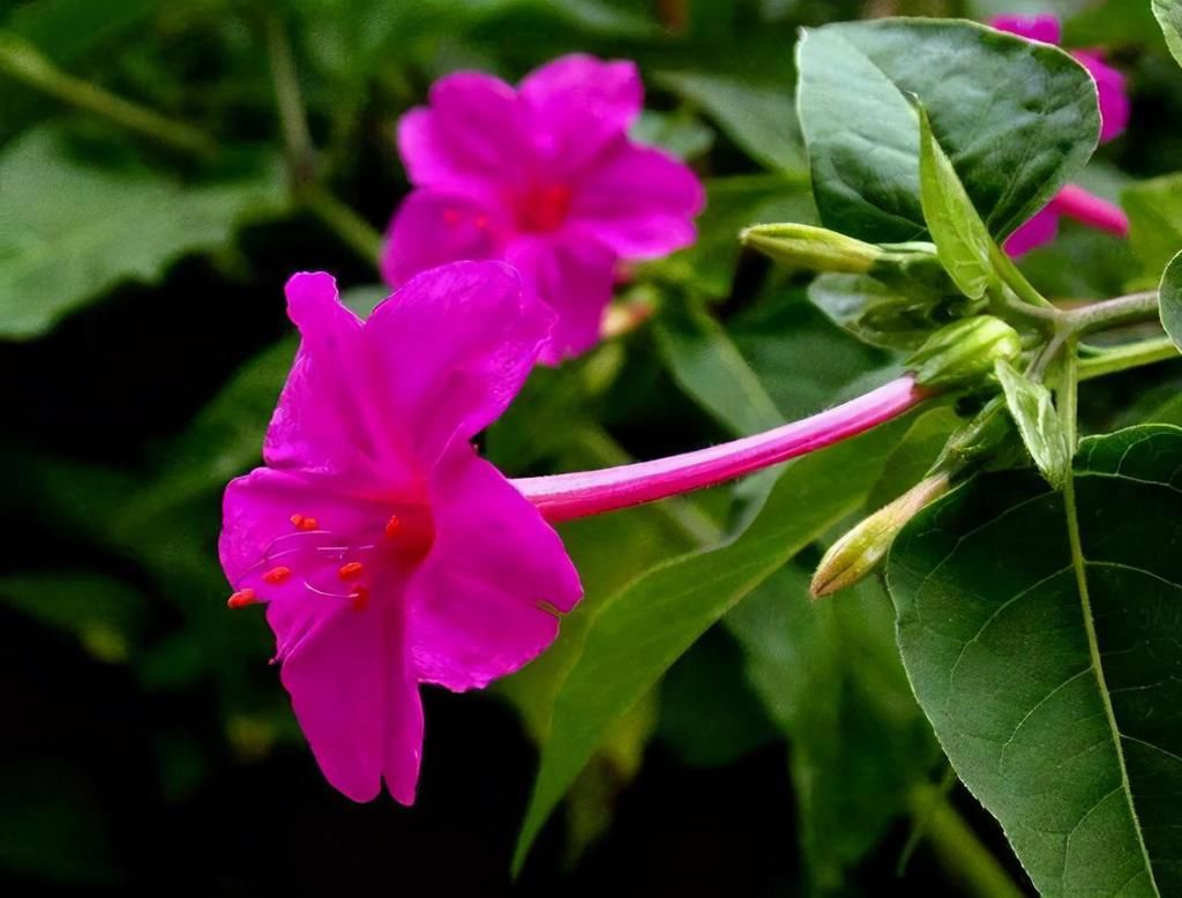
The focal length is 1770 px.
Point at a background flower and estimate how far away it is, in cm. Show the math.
Location: (540, 187)
Opposite edges: (405, 163), (696, 212)
Apparent size = √((696 − 405)² + (212 − 163)²) = 295 px
Real size ≈ 2.9 cm
Depth = focal length × real size ÷ apparent size = 1770 × 2.9 ÷ 295 = 17.4 cm
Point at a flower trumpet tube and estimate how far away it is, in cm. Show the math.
Location: (715, 459)
Opposite edges: (537, 506), (930, 393)
Apparent size = √((930 − 537)² + (506 − 393)²) = 409 px
Real size ≈ 2.7 cm
Depth = focal length × real size ÷ apparent size = 1770 × 2.7 ÷ 409 = 11.7 cm
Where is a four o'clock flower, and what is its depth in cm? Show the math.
Location: (432, 510)
Opposite edges: (272, 629), (987, 351)
Apparent size = √((987 − 272)² + (629 − 351)²) = 767 px
Real size ≈ 5.0 cm
Depth = focal length × real size ÷ apparent size = 1770 × 5.0 ÷ 767 = 11.5 cm
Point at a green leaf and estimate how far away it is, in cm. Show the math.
Location: (688, 611)
Opposite edges: (514, 859), (890, 427)
Apparent size = √((890 − 514)² + (859 − 427)²) = 573 px
Real size ≈ 4.0 cm
Depth = focal length × real size ÷ apparent size = 1770 × 4.0 ÷ 573 = 12.4 cm
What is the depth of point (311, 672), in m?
0.118
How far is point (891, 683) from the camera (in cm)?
17.6
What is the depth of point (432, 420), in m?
0.116
